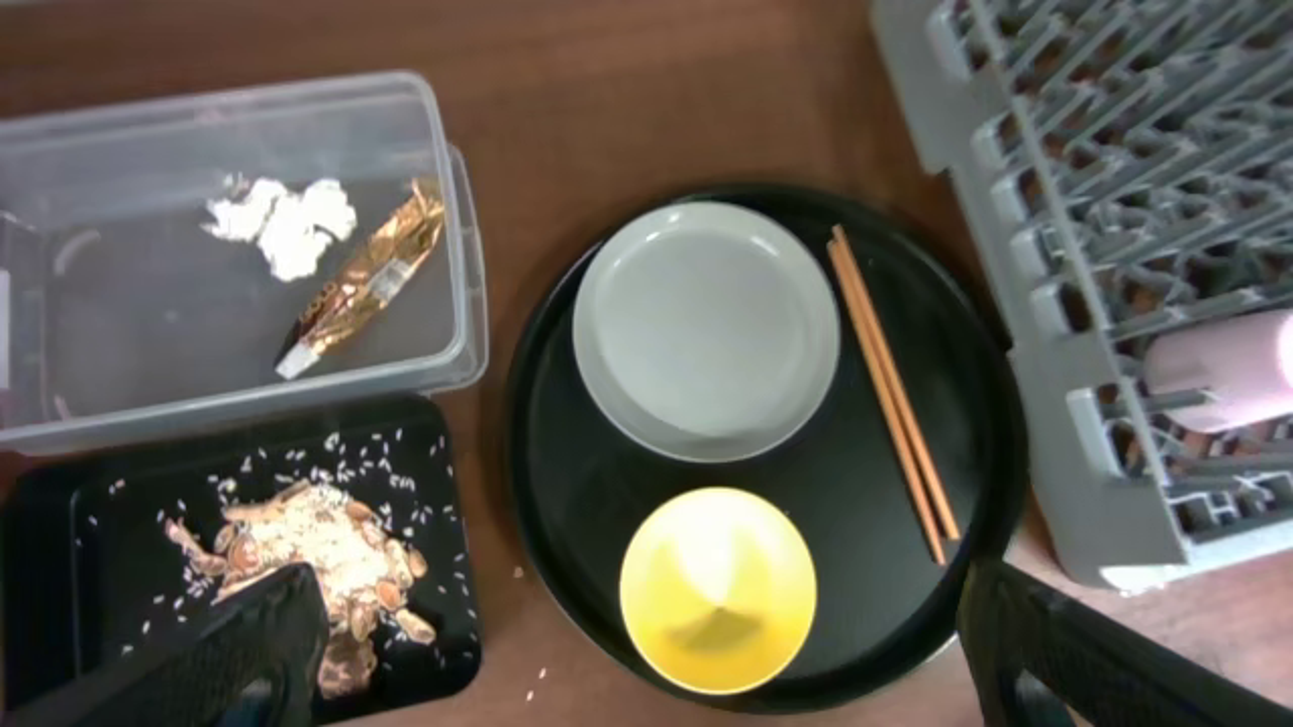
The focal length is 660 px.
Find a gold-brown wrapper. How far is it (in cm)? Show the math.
Position in the image: (388, 259)
Edge pixels: (344, 265), (386, 302)
Apparent size = sqrt((386 - 344)^2 + (302 - 265)^2) = 56 px
True size: about 3.7 cm
Distance = focal length * true size / apparent size = 660 * 3.7 / 56 = 43.6 cm
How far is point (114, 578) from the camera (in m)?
0.420
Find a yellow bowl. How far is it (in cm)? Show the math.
Position in the image: (716, 574)
Edge pixels: (621, 590), (815, 590)
Apparent size = 815 - 621 = 194 px
True size: about 11.8 cm
Distance = focal length * true size / apparent size = 660 * 11.8 / 194 = 40.1 cm
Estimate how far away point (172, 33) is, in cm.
50.2
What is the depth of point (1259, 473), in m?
0.463
